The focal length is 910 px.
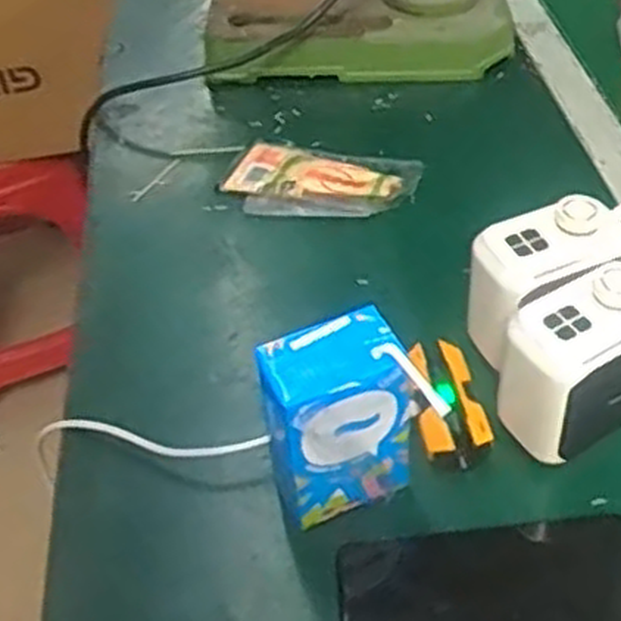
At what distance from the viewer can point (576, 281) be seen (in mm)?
484

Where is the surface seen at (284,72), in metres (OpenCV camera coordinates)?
(-0.023, -0.216, 0.821)

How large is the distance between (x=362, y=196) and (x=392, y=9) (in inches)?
9.37

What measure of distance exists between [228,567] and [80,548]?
0.09m

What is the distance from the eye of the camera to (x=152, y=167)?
0.76m

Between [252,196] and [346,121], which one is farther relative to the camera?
[346,121]

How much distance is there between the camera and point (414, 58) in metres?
0.83

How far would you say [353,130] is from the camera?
778 millimetres

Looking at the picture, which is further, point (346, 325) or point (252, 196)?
point (252, 196)

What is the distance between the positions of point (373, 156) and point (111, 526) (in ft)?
1.19

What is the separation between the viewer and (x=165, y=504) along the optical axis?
0.53 m

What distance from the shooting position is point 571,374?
455mm

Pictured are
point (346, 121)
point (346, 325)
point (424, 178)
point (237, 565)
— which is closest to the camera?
point (346, 325)

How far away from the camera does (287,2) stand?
2.824ft

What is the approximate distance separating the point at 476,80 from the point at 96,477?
1.634ft

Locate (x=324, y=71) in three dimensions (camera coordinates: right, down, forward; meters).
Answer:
(0.013, -0.219, 0.824)

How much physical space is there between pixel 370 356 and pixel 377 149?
1.165 ft

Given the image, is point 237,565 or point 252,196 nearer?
point 237,565

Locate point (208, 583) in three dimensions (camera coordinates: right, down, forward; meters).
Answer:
(-0.052, 0.142, 0.502)

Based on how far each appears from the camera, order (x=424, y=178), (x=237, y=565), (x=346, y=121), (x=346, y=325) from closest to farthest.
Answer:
(x=346, y=325) < (x=237, y=565) < (x=424, y=178) < (x=346, y=121)

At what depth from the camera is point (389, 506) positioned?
506 millimetres

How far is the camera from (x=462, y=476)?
0.52 m

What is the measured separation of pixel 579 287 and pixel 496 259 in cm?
5.4
